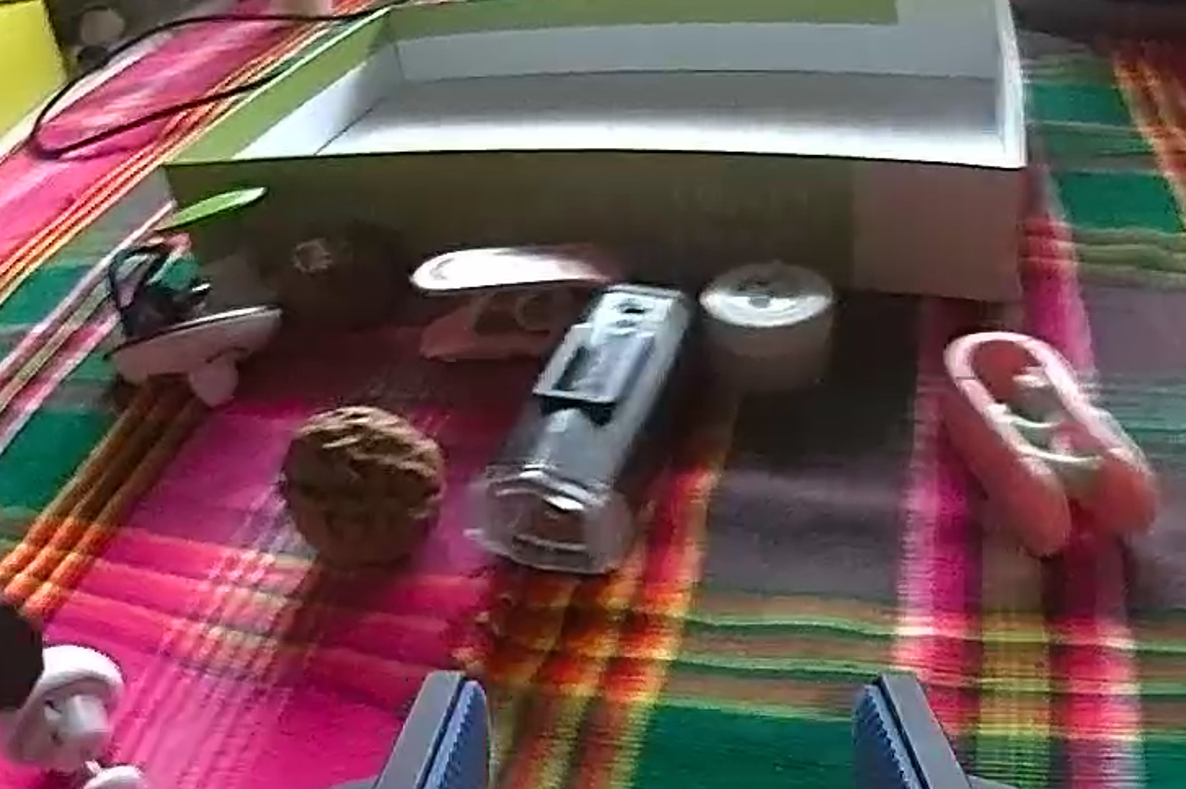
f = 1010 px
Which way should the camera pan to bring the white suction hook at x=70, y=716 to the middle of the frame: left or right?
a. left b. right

a

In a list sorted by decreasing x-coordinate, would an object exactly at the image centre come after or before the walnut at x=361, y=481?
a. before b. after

a

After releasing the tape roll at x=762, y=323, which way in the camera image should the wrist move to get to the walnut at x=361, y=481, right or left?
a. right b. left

b

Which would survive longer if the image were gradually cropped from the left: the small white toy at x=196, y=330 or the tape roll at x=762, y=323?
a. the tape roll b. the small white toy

a

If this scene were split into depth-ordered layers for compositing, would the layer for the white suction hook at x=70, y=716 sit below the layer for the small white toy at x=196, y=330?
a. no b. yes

a

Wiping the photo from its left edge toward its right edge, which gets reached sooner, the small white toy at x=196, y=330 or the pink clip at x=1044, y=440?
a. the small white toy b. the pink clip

a

